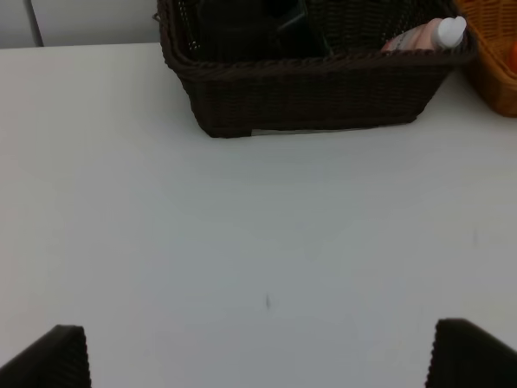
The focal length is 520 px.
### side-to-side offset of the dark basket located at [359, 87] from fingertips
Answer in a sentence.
In the left-right direction, the dark basket located at [359, 87] is displaced from the claw by 107 millimeters to the right.

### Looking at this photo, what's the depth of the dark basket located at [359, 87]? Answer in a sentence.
In this image, the depth of the dark basket located at [359, 87] is roughly 495 millimeters.

